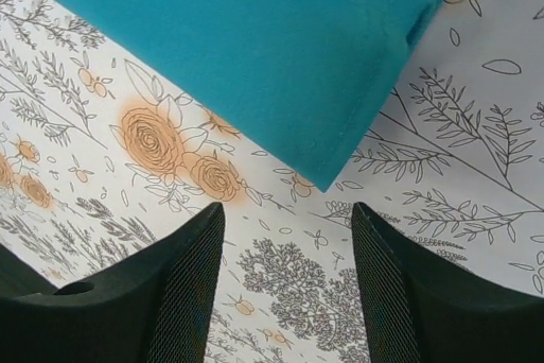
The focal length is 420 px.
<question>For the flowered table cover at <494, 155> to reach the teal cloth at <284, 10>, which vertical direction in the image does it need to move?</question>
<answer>up</answer>
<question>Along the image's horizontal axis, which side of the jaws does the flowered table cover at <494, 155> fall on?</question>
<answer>right</answer>
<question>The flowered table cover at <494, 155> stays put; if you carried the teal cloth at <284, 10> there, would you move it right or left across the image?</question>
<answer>right</answer>
